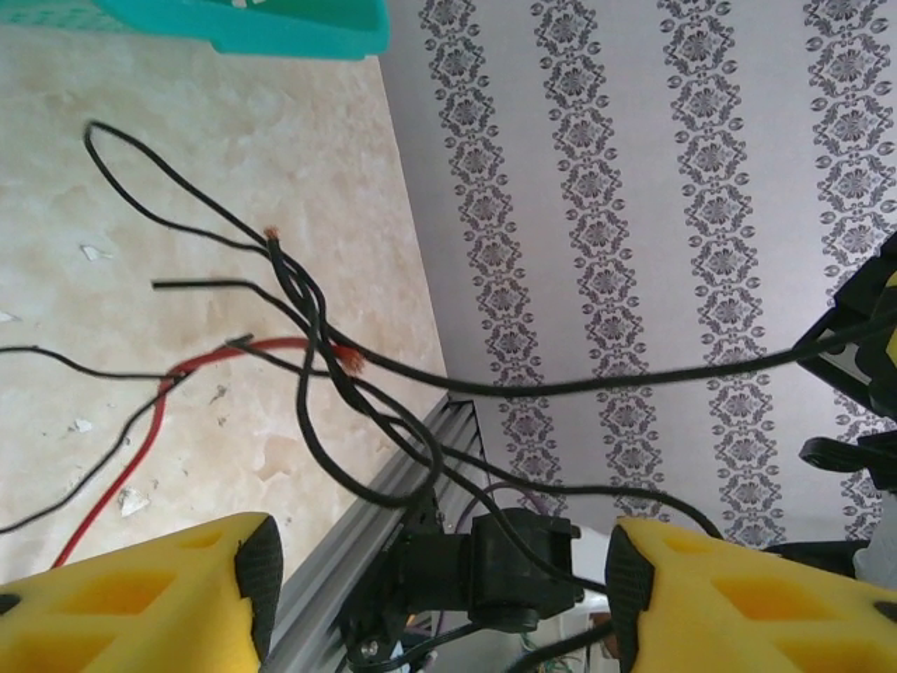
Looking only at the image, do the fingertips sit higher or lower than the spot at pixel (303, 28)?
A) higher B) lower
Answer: B
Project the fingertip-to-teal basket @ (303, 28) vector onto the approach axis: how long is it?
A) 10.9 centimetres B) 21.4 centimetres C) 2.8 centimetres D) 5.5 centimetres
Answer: B
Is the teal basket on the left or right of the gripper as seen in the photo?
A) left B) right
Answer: A
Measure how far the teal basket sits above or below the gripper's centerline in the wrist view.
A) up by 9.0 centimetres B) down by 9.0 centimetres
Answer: A
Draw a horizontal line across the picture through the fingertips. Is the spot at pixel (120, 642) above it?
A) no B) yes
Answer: A
